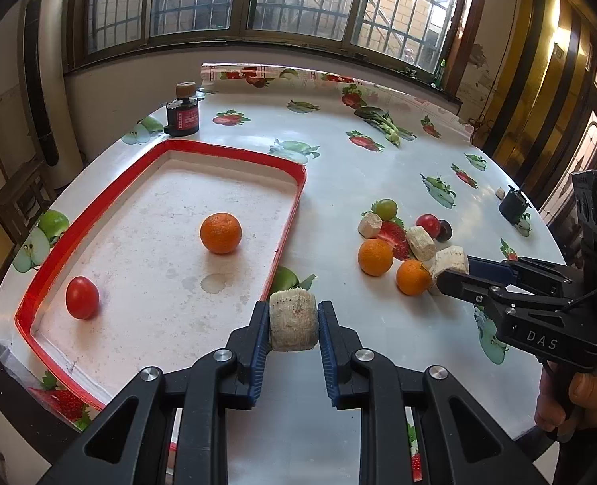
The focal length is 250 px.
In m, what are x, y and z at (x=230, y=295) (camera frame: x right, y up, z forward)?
(-0.054, -0.042, 0.189)

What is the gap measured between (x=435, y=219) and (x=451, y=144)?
21.30 inches

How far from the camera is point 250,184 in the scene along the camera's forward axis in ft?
0.942

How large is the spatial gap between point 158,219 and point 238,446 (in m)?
0.221

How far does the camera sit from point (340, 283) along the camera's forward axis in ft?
0.716

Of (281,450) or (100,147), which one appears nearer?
(281,450)

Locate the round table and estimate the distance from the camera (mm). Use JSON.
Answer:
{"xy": [345, 175], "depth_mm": 342}

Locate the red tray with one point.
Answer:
[293, 211]

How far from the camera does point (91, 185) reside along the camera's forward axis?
0.756 ft

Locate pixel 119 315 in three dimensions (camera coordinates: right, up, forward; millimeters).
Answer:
(-144, -58, 153)

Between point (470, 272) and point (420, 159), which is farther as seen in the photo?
point (420, 159)

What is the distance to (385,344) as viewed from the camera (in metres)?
0.185

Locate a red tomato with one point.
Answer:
(82,297)

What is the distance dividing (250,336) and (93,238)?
22.9cm

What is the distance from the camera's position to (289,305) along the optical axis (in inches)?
4.40

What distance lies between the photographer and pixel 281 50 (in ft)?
3.390

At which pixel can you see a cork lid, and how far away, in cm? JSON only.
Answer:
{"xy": [185, 89], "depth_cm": 30.7}

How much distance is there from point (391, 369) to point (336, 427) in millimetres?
113

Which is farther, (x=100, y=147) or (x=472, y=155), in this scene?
(x=100, y=147)

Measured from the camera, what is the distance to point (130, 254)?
0.192 meters

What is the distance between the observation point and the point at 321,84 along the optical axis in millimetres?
568
